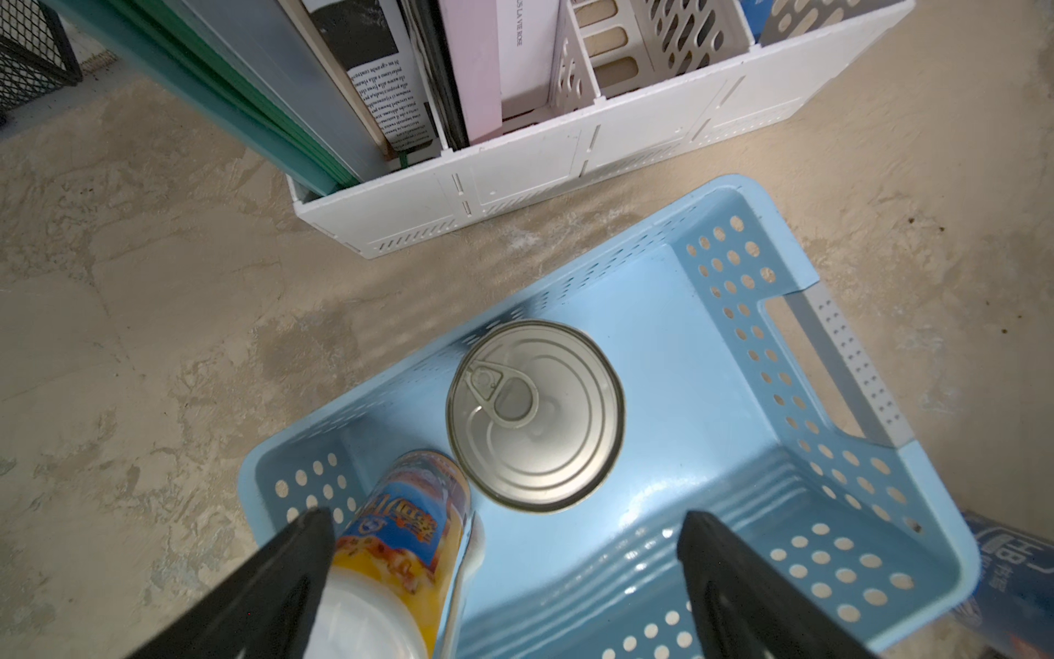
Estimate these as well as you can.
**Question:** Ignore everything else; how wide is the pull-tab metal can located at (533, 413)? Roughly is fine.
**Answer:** 7 centimetres

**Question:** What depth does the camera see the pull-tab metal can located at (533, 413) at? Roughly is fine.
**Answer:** 15 centimetres

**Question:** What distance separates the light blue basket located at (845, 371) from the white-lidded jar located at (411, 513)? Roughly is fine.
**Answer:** 22 centimetres

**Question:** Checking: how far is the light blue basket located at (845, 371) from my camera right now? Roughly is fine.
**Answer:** 18 centimetres

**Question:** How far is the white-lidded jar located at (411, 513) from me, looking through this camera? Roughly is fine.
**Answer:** 17 centimetres

